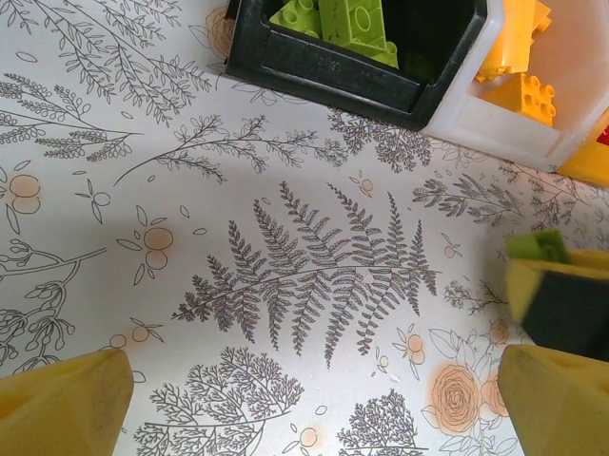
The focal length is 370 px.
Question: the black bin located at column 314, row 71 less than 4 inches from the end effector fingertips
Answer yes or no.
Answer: No

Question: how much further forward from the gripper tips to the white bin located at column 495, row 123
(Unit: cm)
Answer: Approx. 16.8 centimeters.

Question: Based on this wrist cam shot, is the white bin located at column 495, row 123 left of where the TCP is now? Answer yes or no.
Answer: No

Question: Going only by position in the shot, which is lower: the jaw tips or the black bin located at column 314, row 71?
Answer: The jaw tips.

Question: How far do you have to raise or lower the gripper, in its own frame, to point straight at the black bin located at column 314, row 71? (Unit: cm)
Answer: Up 6.2 centimeters.

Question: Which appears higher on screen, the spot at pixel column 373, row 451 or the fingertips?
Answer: The fingertips.

